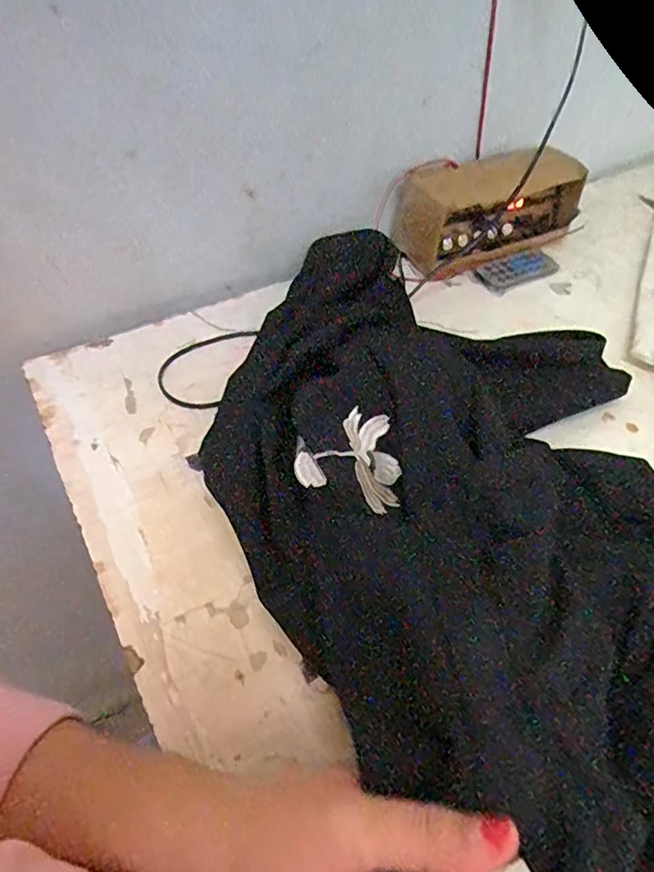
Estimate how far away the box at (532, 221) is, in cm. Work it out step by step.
Edge pixels: (390, 229), (583, 191)
Real span ≈ 20.2 cm
Span in pixels = √((583 - 390)² + (229 - 191)²) = 197 px
Focal length ≈ 560 px
Depth = focal length × real span / span in pixels = 560 × 20.2 / 197 = 57.4 cm
